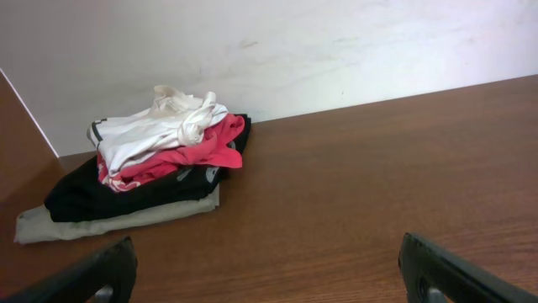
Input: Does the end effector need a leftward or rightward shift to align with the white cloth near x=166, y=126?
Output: left
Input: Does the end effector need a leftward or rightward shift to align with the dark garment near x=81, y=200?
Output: left
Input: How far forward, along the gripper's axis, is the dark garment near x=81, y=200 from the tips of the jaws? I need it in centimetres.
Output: 24.5 cm
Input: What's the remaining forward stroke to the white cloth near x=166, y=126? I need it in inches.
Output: 11.7 in
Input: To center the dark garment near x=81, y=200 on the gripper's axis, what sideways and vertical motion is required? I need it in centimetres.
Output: left: 27.0 cm, down: 16.0 cm
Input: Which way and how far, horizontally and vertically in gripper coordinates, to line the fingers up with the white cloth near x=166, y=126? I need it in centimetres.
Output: left: 14.9 cm, down: 6.8 cm
